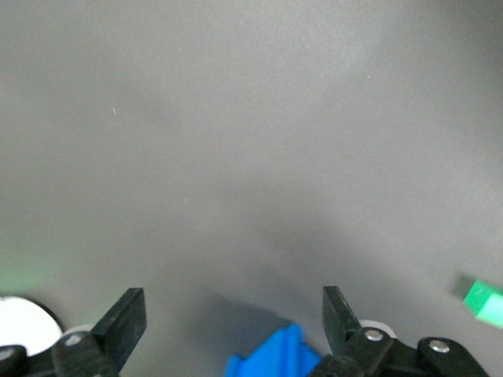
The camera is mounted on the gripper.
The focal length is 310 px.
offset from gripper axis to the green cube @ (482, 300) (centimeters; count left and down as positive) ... [-30, 9]
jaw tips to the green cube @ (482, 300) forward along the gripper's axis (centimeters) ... 21
